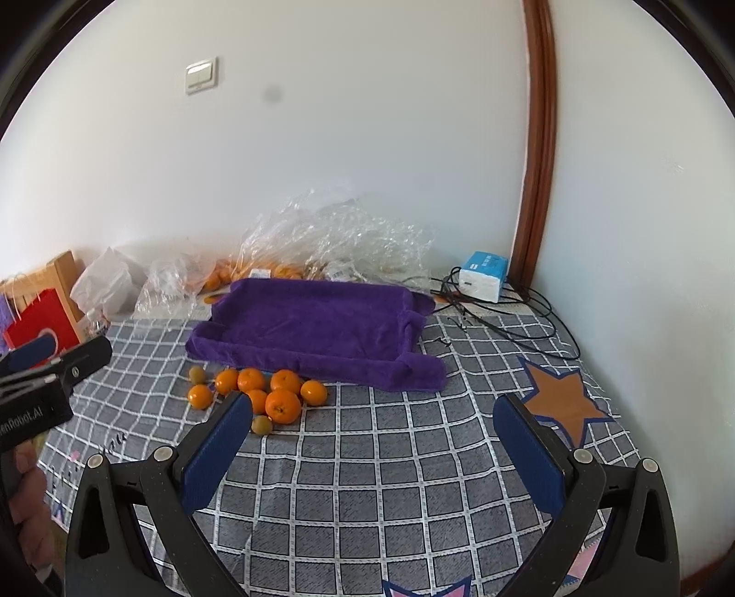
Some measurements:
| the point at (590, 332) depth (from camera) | 0.441 m |
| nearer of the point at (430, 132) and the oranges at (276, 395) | The oranges at (276, 395) |
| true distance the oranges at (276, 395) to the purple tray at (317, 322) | 0.188 m |
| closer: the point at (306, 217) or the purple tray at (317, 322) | The purple tray at (317, 322) |
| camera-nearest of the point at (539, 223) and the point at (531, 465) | The point at (531, 465) |
